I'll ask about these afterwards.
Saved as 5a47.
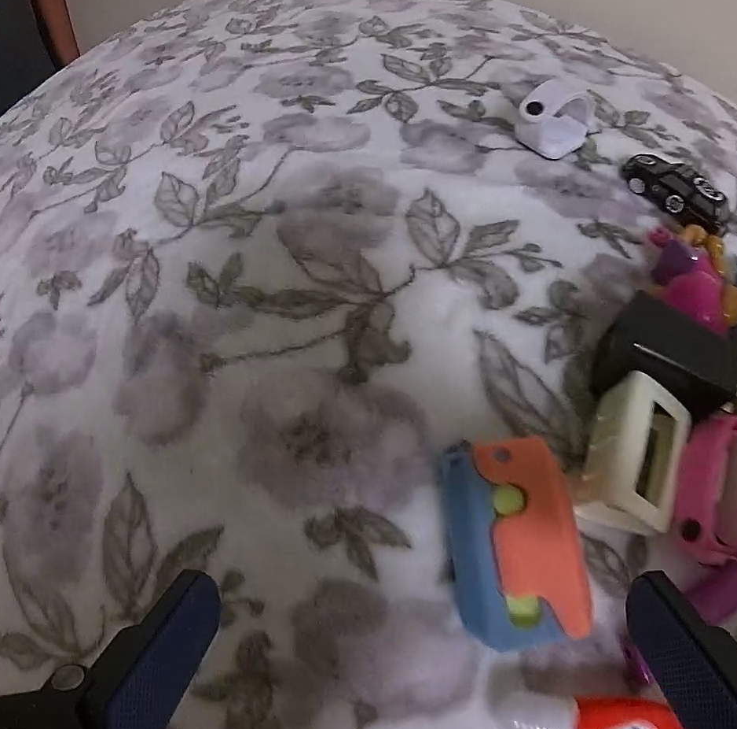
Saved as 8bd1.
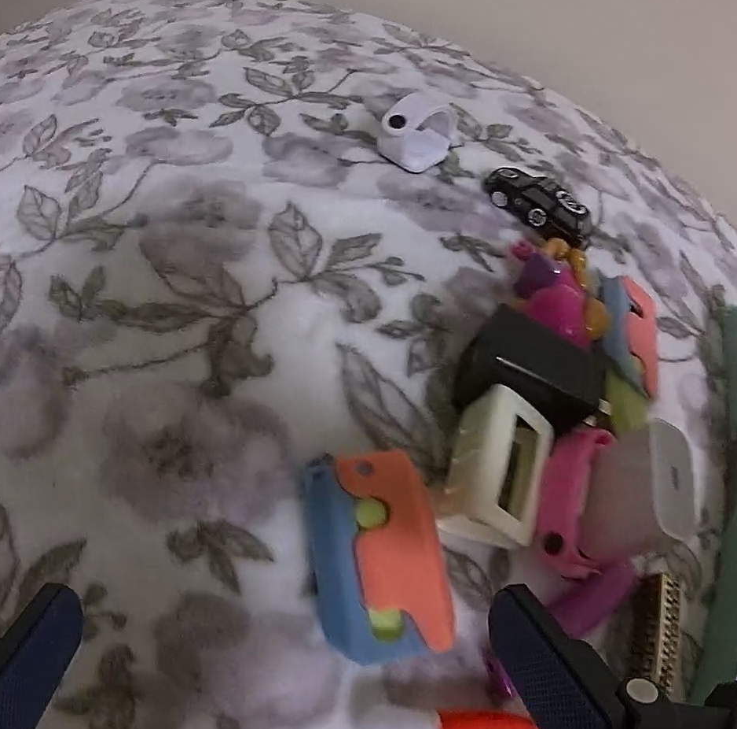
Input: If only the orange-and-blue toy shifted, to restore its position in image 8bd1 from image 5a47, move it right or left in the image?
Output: Left.
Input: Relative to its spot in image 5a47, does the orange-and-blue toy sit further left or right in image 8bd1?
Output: Left.
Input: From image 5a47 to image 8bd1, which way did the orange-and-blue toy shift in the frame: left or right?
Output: Left.
